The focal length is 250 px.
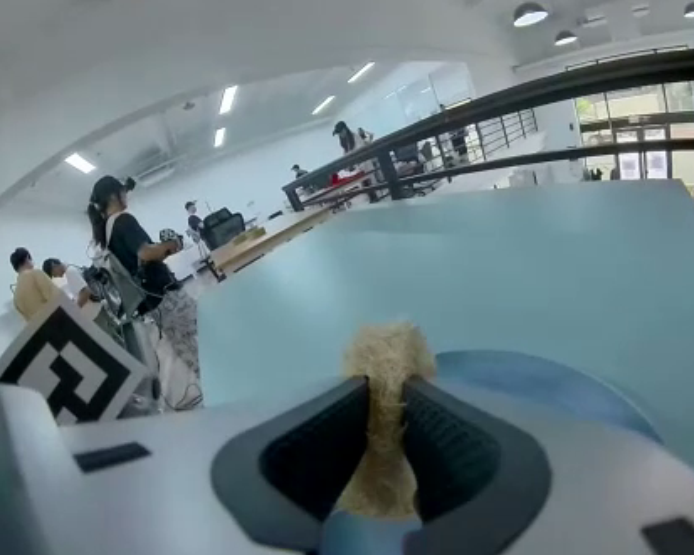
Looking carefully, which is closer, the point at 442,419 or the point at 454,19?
the point at 442,419

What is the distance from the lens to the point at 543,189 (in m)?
0.466

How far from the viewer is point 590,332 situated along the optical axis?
17.1 cm

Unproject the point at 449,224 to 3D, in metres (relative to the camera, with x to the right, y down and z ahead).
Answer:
(0.232, -0.119, 0.529)

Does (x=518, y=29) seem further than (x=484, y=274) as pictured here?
Yes

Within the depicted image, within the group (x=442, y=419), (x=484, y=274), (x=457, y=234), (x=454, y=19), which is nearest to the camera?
(x=442, y=419)

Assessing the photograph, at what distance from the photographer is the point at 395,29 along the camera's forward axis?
2509 mm

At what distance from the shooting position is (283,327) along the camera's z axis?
1.467ft

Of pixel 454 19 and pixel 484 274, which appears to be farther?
pixel 454 19

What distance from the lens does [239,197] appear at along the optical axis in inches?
218.77

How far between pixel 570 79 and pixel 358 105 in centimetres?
626.9

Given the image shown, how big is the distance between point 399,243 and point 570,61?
271.15 inches

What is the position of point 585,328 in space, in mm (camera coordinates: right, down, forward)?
(223, 57, 177)

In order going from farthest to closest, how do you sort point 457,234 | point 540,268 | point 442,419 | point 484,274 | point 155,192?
point 155,192 → point 457,234 → point 484,274 → point 540,268 → point 442,419

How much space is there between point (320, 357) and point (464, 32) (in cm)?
589.4

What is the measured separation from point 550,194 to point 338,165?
128.0cm

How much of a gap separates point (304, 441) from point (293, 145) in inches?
260.92

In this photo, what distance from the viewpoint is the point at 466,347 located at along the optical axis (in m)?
0.242

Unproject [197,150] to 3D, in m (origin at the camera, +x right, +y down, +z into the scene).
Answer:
(-3.411, -2.699, 4.847)

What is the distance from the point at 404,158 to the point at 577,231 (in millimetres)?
3863

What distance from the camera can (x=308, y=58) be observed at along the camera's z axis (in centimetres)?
208.6

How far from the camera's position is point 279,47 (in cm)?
192.8

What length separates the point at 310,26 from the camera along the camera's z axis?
2.003 m
